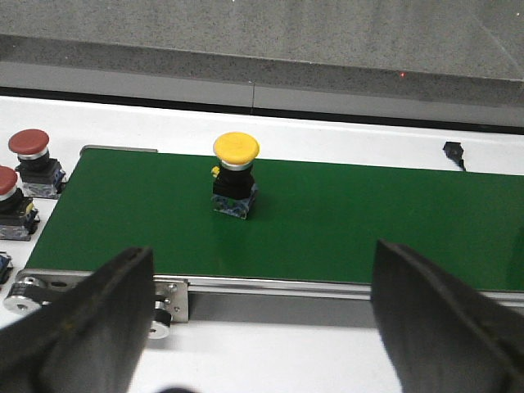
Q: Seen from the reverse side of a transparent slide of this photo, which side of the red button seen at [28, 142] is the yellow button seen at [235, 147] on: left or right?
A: left
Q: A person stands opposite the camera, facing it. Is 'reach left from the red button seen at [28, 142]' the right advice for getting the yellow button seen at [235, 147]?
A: yes
